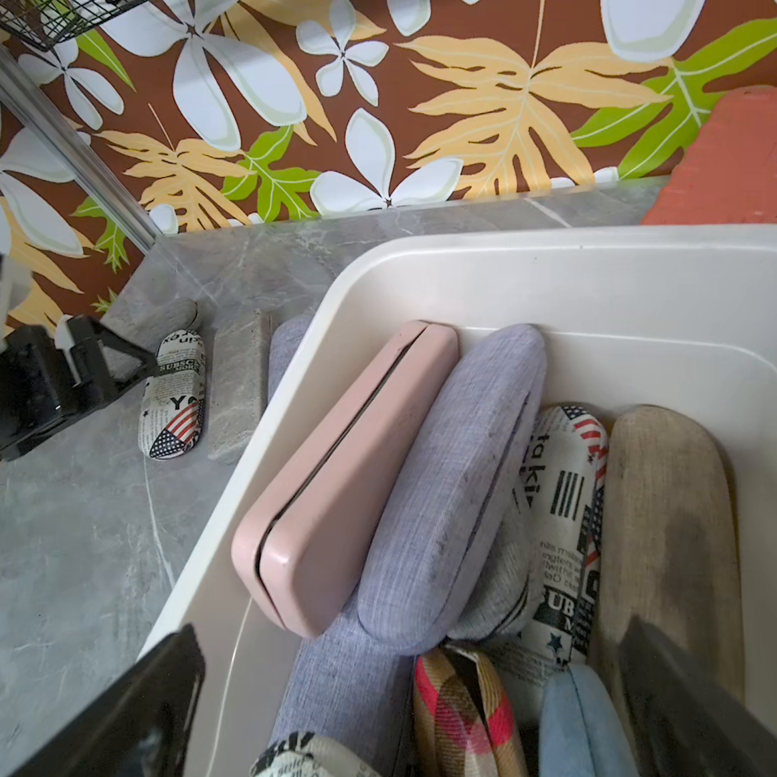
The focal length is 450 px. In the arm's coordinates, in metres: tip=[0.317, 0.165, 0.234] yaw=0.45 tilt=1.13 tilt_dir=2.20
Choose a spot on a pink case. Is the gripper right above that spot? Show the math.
Pink case: at (302, 537)
Where the gripper would land: (484, 700)
Error right in the image ≈ -0.055 m
Error up in the image ≈ 0.045 m
Image right, in the arm's axes = (cos(yaw), sin(yaw)) = (cos(0.45), sin(0.45)) = (0.900, 0.435)
Image up, in the arm's axes = (-sin(yaw), cos(yaw)) = (-0.435, 0.900)
Move = error right × image right + error up × image up = -0.055 × (0.900, 0.435) + 0.045 × (-0.435, 0.900) = (-0.069, 0.017) m
Goal = tip + move = (0.317, 0.165) + (-0.069, 0.017) = (0.248, 0.182) m
Length of the move = √((-0.069)² + 0.017²) = 0.071 m
Lined up (within 0.02 m)? 0.071 ≥ 0.02, so no
